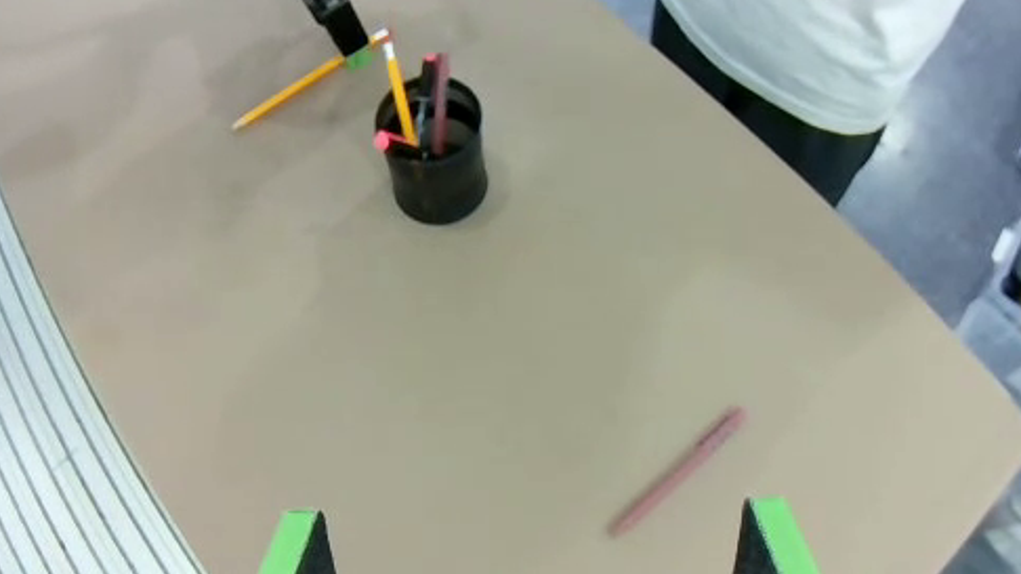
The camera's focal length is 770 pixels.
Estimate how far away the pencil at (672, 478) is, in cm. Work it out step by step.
Real span ≈ 13.7 cm
Endpoints: (615, 534), (742, 411)
Span in pixels = sqrt((742 - 615)^2 + (534 - 411)^2) = 177 px
Depth = focal length * real span / span in pixels = 770 * 13.7 / 177 = 59.6 cm
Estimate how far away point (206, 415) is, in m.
0.582
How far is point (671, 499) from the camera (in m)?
0.557
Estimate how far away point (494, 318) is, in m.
0.610
